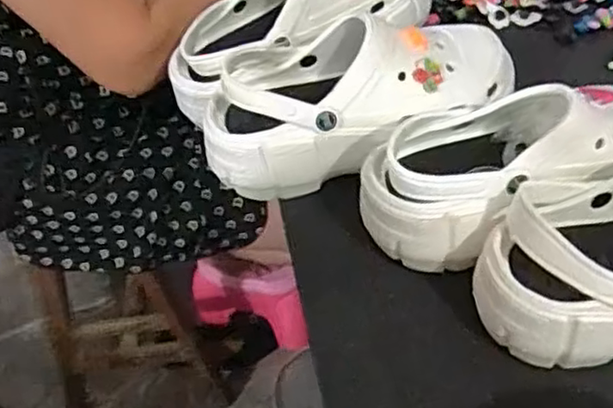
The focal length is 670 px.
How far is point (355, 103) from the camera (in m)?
0.500
